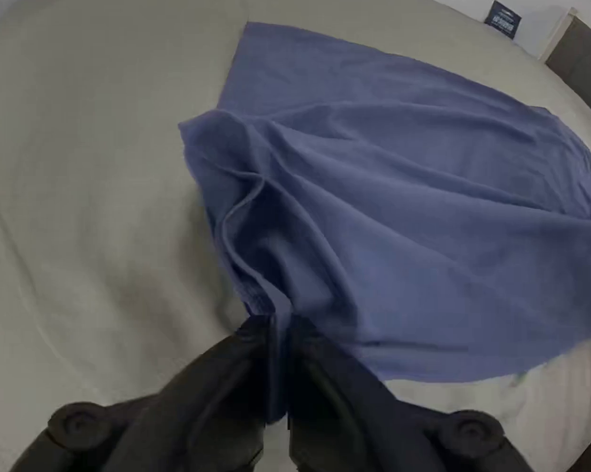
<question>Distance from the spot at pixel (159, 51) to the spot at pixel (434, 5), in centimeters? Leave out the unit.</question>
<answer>83.3</answer>
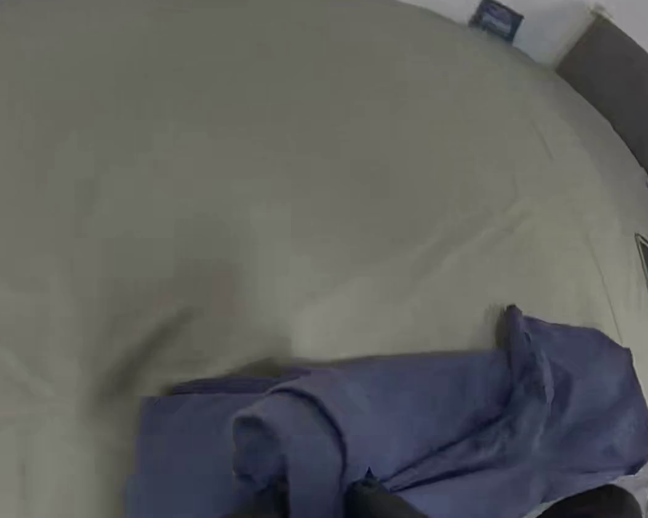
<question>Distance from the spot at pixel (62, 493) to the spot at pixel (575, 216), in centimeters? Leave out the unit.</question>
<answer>64.7</answer>
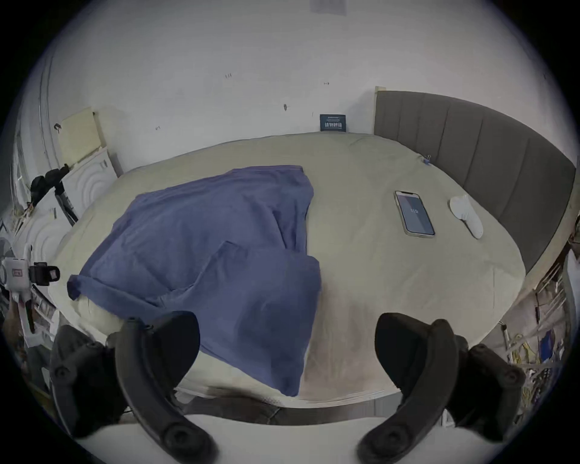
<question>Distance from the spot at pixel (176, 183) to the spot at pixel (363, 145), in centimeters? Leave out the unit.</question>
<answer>77.9</answer>
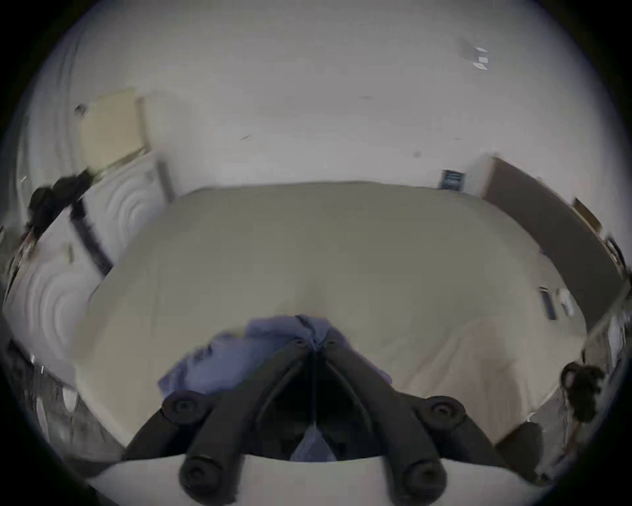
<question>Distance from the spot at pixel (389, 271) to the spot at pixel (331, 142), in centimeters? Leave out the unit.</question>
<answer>76.7</answer>
